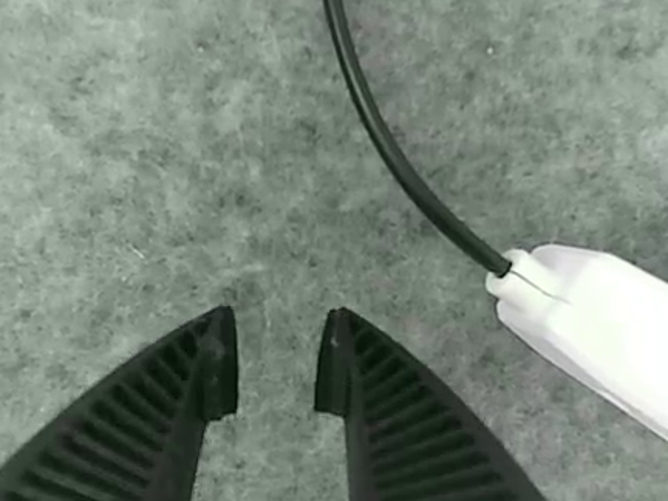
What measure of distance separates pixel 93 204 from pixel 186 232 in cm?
1.9

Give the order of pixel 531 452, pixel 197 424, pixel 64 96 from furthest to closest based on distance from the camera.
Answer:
pixel 531 452 → pixel 64 96 → pixel 197 424

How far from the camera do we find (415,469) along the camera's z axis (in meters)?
0.096

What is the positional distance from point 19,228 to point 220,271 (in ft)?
0.133

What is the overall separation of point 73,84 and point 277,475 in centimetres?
9.0

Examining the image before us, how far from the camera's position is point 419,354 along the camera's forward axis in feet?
0.490

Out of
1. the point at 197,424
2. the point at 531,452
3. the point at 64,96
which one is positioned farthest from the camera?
the point at 531,452

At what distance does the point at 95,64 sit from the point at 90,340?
0.055 meters

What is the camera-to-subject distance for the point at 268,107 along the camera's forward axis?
0.140 metres

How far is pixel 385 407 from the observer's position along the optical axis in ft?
0.353

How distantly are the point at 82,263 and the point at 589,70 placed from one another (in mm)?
112

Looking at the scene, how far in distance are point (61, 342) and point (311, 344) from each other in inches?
1.99

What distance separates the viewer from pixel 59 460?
0.292ft

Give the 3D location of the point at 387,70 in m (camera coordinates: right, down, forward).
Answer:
(0.011, -0.037, 0.143)

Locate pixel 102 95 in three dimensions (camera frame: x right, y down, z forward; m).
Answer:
(-0.046, -0.031, 0.135)

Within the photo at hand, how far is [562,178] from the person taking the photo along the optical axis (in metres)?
0.150

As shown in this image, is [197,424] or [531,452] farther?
[531,452]

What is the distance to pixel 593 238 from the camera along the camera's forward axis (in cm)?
15.2

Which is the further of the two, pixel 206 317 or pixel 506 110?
pixel 506 110

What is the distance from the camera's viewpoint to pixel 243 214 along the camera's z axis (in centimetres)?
14.1

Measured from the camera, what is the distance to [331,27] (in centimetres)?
13.5

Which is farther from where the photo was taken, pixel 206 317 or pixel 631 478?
pixel 631 478

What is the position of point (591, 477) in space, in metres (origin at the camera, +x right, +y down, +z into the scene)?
(0.055, 0.049, 0.156)
